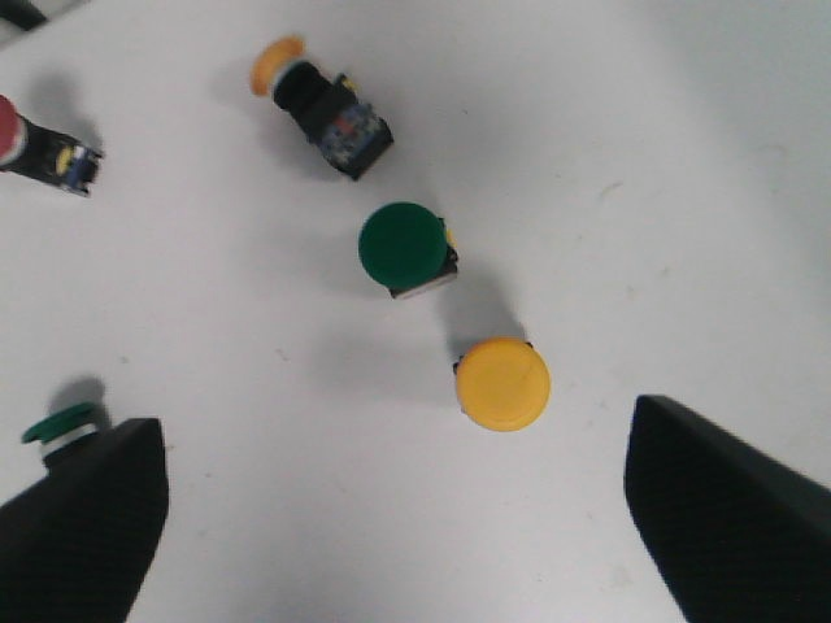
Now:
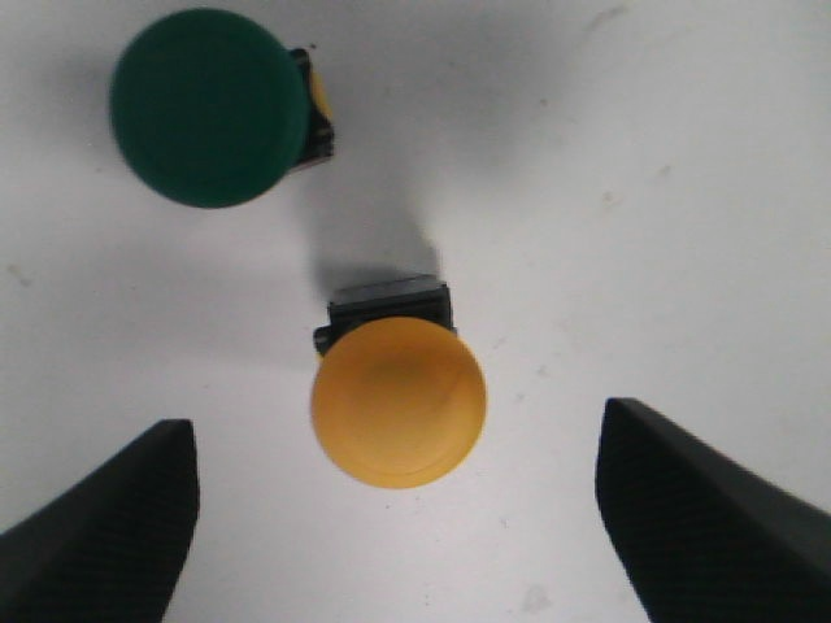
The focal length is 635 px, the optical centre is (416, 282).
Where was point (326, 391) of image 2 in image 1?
[463, 376]
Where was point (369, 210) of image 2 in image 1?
[481, 306]
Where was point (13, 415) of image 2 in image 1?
[273, 442]
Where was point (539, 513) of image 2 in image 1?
[613, 509]
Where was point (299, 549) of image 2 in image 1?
[447, 535]
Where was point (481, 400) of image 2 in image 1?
[545, 377]
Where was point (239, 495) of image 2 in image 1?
[407, 494]
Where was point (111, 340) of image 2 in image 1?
[331, 392]
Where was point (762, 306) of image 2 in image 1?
[750, 354]
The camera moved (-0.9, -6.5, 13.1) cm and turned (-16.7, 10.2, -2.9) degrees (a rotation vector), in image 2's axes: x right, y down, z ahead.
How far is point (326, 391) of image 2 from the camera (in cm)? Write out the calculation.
Same point in image 1: (463, 376)
Lens distortion: small
Corrected for the turn = (463, 376) rotated by (16.7, -10.2, 2.9) degrees = (349, 189)
Parallax in y = 189 - 391 = -202 px
Pixels from centre = 189 - 282 = -93 px
Depth = (focal length * move down - pixels from centre * move ahead) / parallax = (635 * (-6.5) - (-93) * 13.1) / (-202) = (-4127.5 - (-1218.3)) / (-202) = -2909.2 / (-202) = 14.4 cm
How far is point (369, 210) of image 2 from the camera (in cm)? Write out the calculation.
Same point in image 1: (481, 306)
Lens distortion: small
Corrected for the turn = (481, 306) rotated by (16.7, -10.2, 2.9) degrees = (371, 118)
Parallax in y = 118 - 210 = -92 px
Pixels from centre = 118 - 282 = -164 px
Depth = (focal length * move down - pixels from centre * move ahead) / parallax = (635 * (-6.5) - (-164) * 13.1) / (-92) = (-4127.5 - (-2148.4)) / (-92) = -1979.1 / (-92) = 21.5 cm
